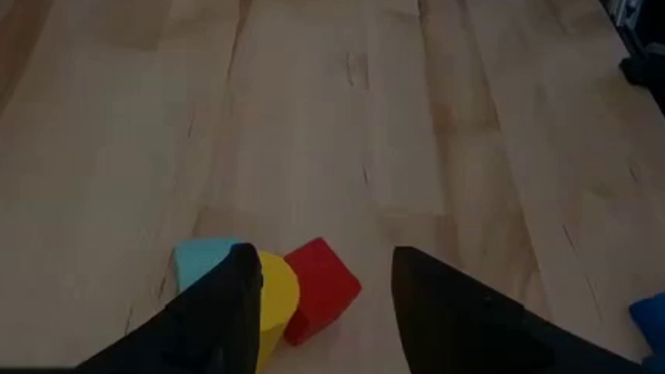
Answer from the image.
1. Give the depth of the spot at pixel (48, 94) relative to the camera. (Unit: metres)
Roughly 0.26 metres from the viewpoint.
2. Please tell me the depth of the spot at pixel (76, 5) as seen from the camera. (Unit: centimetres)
Somewhere near 30 centimetres.
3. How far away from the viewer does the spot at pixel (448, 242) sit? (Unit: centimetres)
The spot at pixel (448, 242) sits about 27 centimetres away.
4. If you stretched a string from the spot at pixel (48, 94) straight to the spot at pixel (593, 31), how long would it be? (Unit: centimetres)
That's roughly 44 centimetres.
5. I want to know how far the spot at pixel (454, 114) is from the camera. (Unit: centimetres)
Roughly 34 centimetres.
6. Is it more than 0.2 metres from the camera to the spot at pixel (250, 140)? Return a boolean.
True
